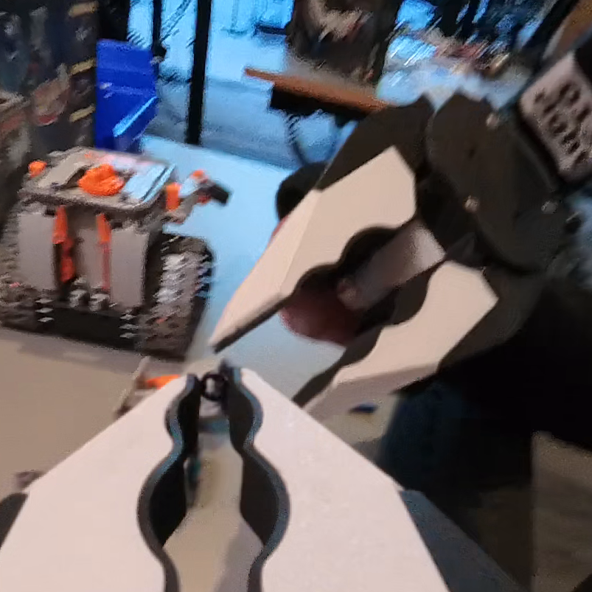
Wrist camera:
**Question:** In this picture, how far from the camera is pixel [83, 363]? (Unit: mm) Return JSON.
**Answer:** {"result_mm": 434}

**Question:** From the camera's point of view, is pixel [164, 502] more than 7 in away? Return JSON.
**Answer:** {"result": false}

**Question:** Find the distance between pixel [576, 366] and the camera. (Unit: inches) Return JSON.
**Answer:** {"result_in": 15.5}

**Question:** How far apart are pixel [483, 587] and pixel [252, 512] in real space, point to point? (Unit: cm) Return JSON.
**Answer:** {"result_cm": 4.1}

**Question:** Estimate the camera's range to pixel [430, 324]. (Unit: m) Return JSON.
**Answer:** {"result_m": 0.220}

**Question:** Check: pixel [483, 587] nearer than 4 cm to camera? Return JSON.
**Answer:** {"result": false}

